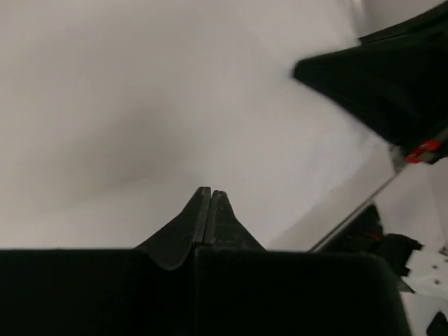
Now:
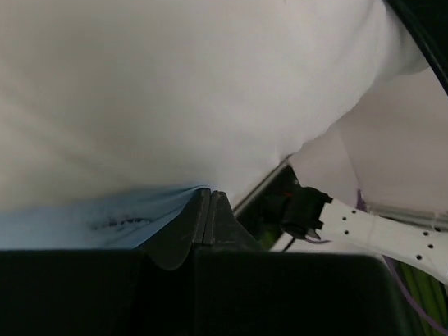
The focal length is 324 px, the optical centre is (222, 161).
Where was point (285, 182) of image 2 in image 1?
[369, 222]
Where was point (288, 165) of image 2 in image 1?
[372, 205]
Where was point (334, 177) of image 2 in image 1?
[419, 219]
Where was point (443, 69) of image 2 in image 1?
moved
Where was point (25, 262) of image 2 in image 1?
on the gripper
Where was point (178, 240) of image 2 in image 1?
on the gripper
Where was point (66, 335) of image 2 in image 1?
on the gripper
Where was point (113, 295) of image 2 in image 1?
on the gripper
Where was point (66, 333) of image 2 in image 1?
on the gripper
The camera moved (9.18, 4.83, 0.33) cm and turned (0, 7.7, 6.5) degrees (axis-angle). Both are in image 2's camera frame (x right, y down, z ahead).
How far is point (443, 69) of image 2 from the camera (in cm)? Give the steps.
Same point in image 1: it moved, so can't triangulate
Depth ~ 15.6 cm
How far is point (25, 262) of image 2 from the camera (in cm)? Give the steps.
Same point in image 1: it moves with the camera, so can't triangulate
Depth ~ 3.4 cm
